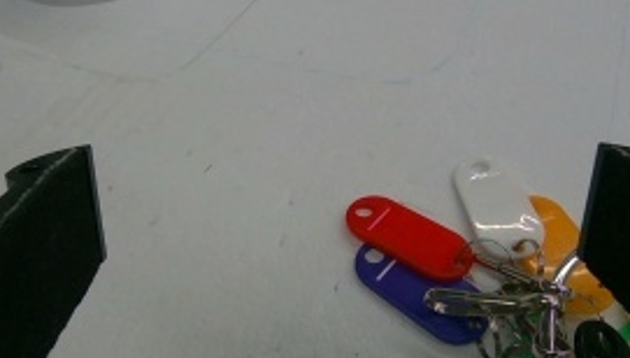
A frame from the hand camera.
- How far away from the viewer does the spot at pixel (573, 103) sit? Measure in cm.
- Close to 22.0 cm.
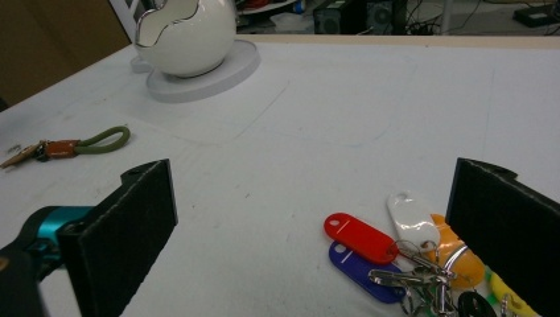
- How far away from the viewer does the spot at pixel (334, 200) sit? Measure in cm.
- Close to 20.5 cm.
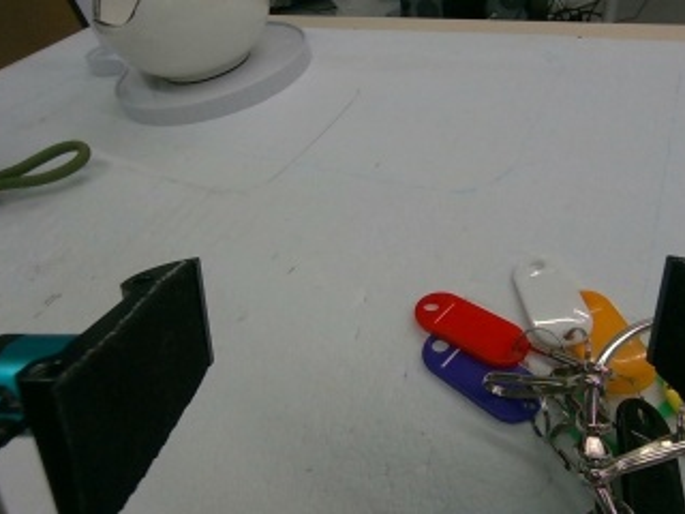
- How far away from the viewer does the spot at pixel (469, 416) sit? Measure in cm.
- Close to 15.8 cm.
